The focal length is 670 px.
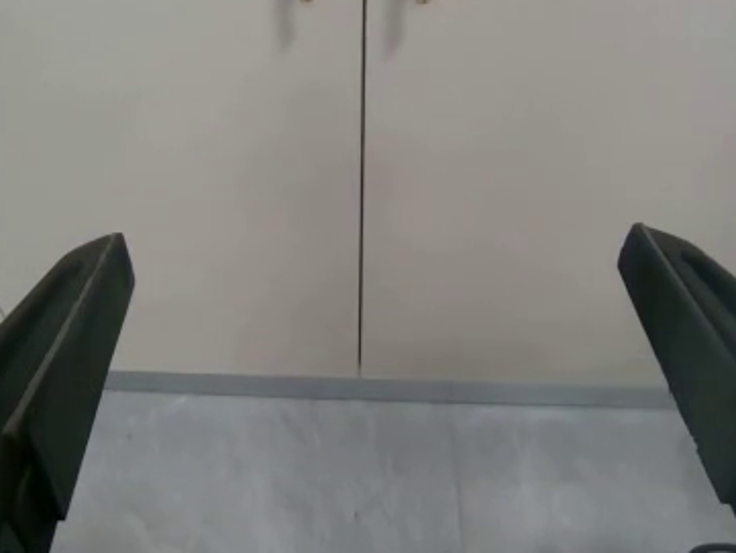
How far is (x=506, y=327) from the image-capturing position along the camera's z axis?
2.286 ft

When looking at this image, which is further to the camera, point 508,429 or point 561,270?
point 508,429

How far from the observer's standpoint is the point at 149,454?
78.3 centimetres

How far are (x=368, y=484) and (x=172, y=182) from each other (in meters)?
0.42

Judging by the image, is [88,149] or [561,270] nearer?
[88,149]

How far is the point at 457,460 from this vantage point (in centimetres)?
80.2

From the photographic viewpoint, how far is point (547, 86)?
0.52m

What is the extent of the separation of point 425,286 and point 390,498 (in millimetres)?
269

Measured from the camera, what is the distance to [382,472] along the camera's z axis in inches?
30.91

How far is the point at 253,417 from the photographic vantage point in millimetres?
829

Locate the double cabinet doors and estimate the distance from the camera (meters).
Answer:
(363, 131), 0.541 meters

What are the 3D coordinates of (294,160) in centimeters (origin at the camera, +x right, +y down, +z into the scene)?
(-6.5, -9.9, 55.8)

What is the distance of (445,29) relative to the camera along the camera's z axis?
19.03 inches

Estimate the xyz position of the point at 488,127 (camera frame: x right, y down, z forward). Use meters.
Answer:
(0.094, -0.120, 0.539)

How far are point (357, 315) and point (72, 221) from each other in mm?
293

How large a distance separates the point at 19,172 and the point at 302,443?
446mm

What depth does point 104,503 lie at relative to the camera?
73.5 cm

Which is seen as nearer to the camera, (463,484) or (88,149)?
(88,149)
